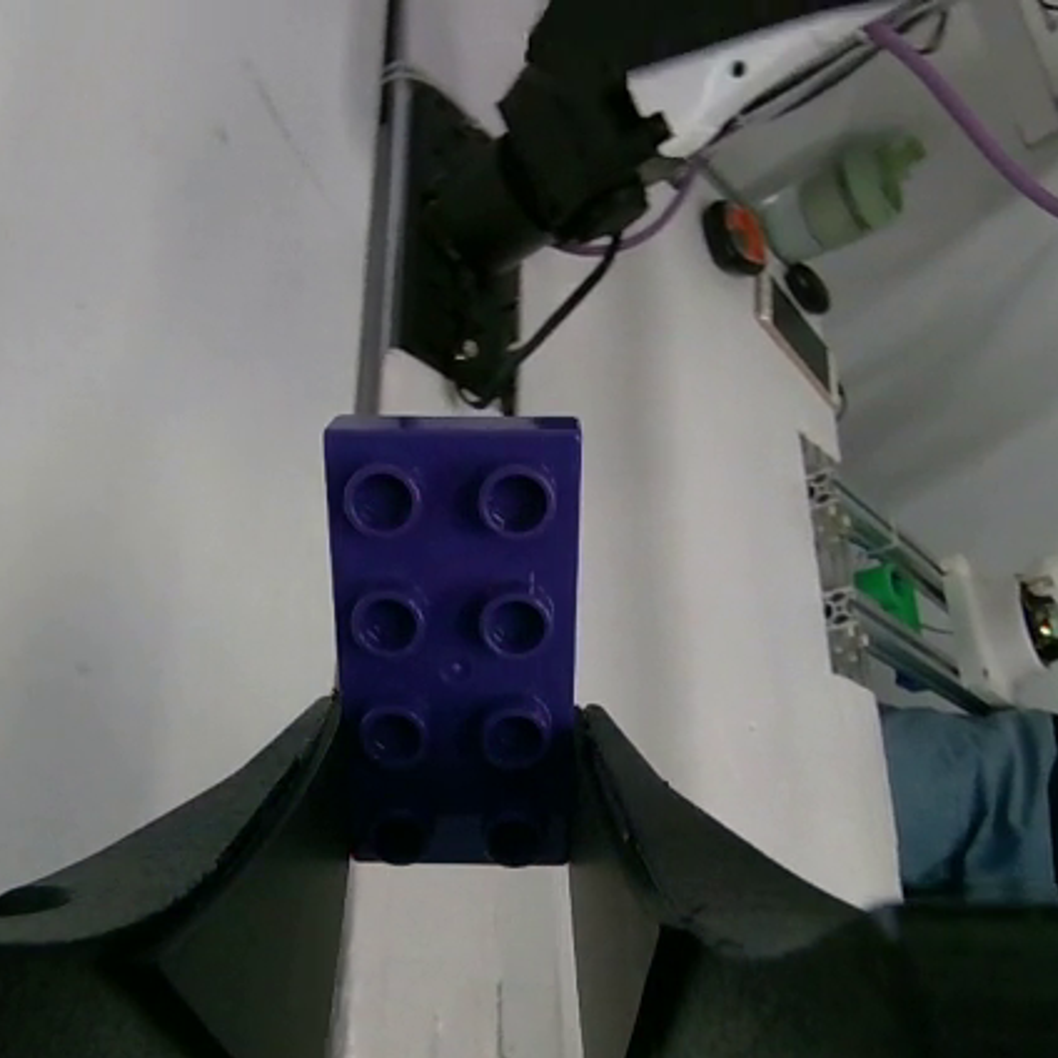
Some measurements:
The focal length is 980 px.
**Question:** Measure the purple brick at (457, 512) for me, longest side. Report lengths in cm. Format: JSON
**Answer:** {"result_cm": 6.1}

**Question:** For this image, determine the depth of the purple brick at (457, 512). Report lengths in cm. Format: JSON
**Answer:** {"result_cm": 11.9}

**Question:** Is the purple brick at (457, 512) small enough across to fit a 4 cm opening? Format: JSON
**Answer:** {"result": true}

